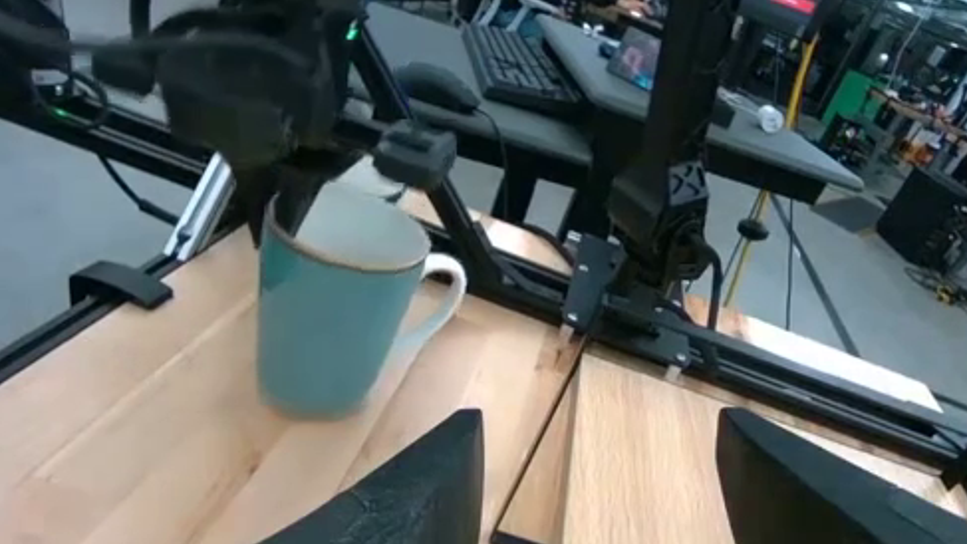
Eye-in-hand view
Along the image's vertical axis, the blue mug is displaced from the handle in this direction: up.
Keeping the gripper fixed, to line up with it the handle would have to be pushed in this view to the right.
